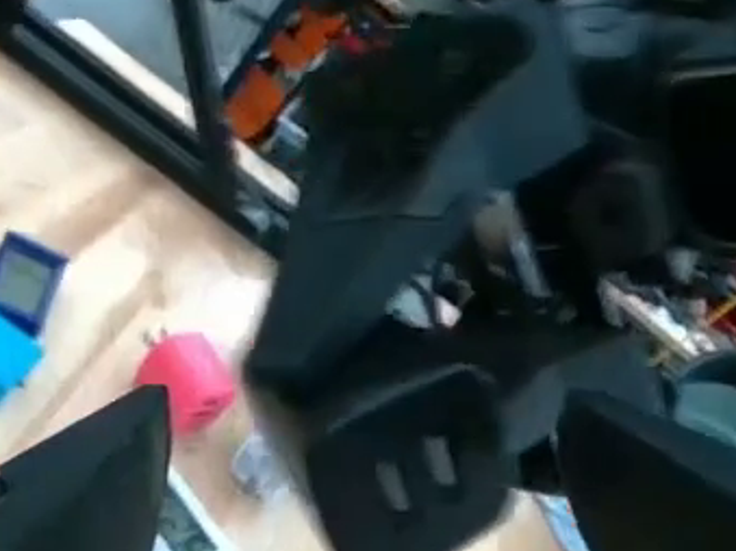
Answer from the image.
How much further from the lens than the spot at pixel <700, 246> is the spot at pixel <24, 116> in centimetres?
30.5
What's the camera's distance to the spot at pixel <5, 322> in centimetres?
29.3
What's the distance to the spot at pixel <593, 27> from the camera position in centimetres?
16.7
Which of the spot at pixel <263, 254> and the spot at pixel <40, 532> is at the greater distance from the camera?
spot at pixel <263, 254>
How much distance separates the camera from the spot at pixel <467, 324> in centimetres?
18.1
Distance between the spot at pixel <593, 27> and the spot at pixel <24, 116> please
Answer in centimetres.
42.1
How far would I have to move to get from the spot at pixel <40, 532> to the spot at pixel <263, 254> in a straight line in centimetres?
50.2
